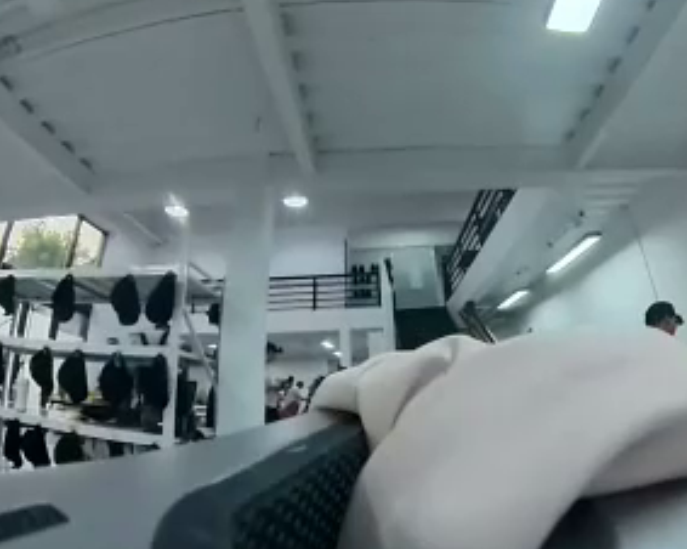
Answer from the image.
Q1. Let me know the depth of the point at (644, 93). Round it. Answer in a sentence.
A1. I'd estimate 179 centimetres.

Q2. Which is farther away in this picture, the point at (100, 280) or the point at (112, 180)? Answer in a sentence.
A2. The point at (112, 180) is more distant.

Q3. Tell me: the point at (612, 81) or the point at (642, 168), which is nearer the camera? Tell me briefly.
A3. Going with the point at (612, 81).

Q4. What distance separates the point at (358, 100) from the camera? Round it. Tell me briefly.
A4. Maybe 213 centimetres.

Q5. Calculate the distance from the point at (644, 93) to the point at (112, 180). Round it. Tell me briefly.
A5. Around 412 centimetres, point to point.

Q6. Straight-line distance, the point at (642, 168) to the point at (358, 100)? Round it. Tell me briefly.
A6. Approximately 232 centimetres.

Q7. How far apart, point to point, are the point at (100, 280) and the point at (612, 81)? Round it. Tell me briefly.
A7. Approximately 339 centimetres.

